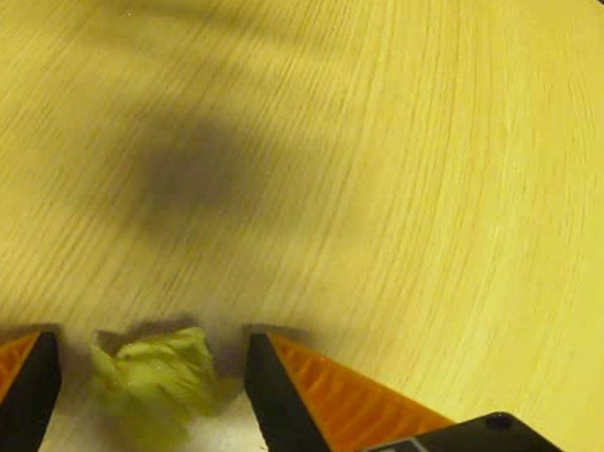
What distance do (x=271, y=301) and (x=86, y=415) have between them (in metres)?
0.085

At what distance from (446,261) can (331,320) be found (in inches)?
2.54

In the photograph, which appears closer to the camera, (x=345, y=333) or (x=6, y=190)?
(x=6, y=190)

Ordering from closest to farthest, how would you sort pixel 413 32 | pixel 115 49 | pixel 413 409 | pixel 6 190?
pixel 413 409 → pixel 6 190 → pixel 115 49 → pixel 413 32

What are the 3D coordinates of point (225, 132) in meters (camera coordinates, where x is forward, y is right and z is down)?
(0.175, -0.030, -0.043)

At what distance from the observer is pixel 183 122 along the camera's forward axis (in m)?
0.170

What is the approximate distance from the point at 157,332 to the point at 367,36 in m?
0.186

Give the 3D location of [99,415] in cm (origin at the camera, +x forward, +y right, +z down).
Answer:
(13.8, -6.7, 8.3)

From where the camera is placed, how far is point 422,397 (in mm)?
183

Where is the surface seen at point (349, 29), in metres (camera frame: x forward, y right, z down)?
(0.207, 0.031, -0.110)

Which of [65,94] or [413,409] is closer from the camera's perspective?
[413,409]

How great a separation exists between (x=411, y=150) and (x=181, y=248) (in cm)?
11.6

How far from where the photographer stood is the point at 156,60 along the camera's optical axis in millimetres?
172

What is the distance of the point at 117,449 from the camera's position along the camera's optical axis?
13.8cm

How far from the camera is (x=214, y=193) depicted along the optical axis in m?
0.169

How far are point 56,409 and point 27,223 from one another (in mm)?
84

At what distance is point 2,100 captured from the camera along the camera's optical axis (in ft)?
0.480

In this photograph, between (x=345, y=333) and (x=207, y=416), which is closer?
(x=207, y=416)

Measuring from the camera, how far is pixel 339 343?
0.572ft

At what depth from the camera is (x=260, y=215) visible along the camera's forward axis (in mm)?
173

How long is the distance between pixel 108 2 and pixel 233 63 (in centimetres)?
7.2

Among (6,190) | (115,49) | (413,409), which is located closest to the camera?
(413,409)

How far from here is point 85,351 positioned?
0.141 meters
